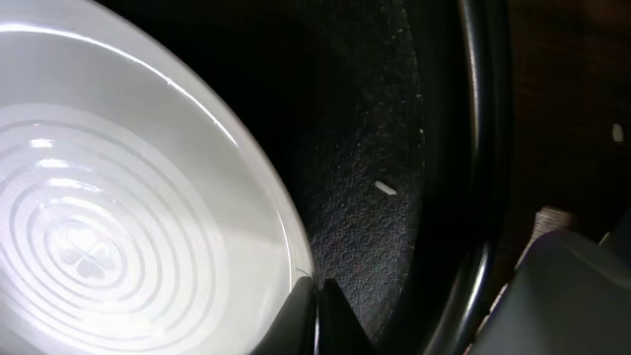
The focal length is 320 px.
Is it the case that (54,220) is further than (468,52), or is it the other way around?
(54,220)

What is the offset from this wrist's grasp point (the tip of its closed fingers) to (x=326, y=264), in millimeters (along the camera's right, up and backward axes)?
(5, 3, -22)

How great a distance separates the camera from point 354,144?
0.328 ft

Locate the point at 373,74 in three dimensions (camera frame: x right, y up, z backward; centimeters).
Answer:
(1.7, 2.9, -9.2)

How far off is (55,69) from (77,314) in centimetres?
10.0

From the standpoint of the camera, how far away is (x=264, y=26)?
3.58 inches

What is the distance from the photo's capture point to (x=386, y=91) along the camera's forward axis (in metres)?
0.093

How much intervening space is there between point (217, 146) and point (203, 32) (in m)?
0.034

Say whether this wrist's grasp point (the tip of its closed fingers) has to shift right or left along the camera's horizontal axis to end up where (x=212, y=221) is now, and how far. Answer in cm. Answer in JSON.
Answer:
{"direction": "left", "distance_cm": 3.5}

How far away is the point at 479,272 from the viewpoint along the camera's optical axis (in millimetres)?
107

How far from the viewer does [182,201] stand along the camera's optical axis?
110 mm

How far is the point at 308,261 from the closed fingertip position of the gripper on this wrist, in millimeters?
18

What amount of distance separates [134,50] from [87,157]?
41mm

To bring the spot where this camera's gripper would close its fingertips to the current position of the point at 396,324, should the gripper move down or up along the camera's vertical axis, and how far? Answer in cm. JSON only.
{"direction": "down", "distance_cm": 2.1}

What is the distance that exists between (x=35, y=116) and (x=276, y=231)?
9.1 cm

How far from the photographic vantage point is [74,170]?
0.366ft

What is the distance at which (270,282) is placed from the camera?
4.58 inches

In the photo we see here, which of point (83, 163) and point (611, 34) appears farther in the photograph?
point (83, 163)

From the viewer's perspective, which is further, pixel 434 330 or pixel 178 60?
pixel 434 330

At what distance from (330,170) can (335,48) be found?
3.7 cm

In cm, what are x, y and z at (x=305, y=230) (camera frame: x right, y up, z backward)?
(-0.3, -1.9, -11.3)

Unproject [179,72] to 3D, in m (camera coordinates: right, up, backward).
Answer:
(-0.040, 0.032, -0.097)

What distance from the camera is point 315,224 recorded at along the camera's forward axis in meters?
0.112

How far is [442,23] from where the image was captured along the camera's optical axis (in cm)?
8.6

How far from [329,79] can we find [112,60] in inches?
2.65
